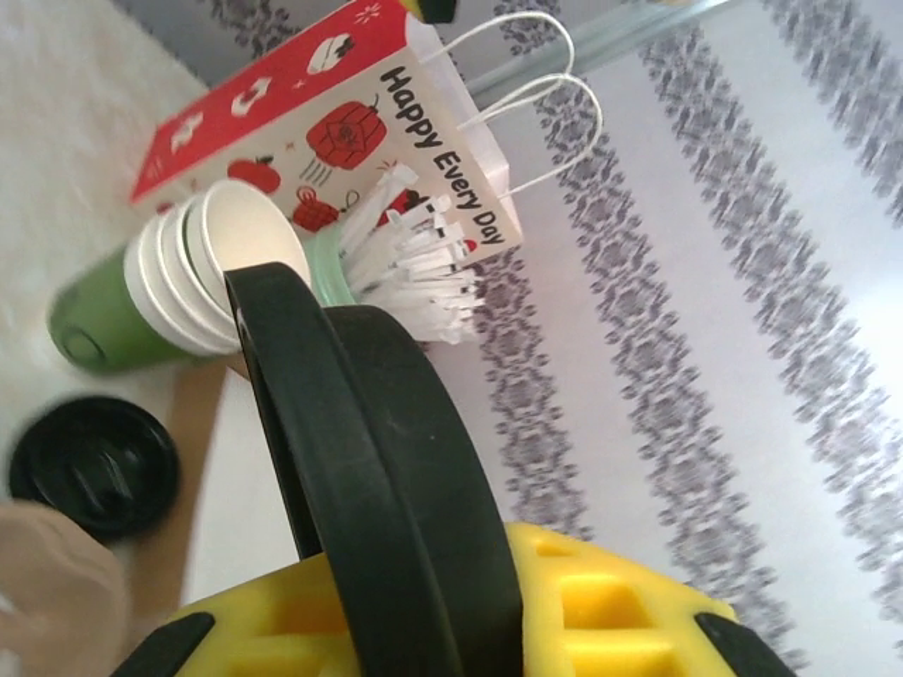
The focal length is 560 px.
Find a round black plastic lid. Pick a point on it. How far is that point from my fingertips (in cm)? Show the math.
Where the fingertips would meet: pixel (455, 554), depth ≈ 9.3 cm
Round black plastic lid: pixel (95, 459), depth ≈ 33.2 cm
Ahead = object depth − fingertip depth = 33.2 − 9.3 = 23.9 cm
Right of the fingertips ≈ -21.6 cm
Down from the fingertips ≈ 3.4 cm
Total distance = √(ahead² + right² + down²) = √(23.9² + (-21.6)² + 3.4²) = 32.4 cm
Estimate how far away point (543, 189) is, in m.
0.658
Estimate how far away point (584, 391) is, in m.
0.559
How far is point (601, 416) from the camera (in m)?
0.543
